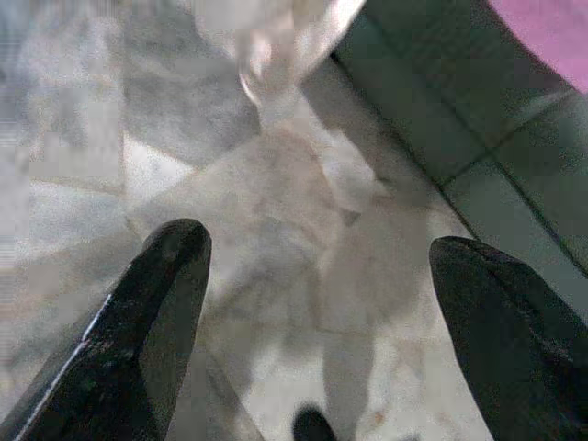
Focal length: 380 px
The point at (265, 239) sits 28.2 in from the camera.
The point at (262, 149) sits 31.3 in from the camera.
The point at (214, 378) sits 23.6 in from the camera.
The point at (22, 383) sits 20.8 in from the camera.
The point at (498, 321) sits 2.8 in from the camera.
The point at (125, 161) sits 27.4 in from the camera.
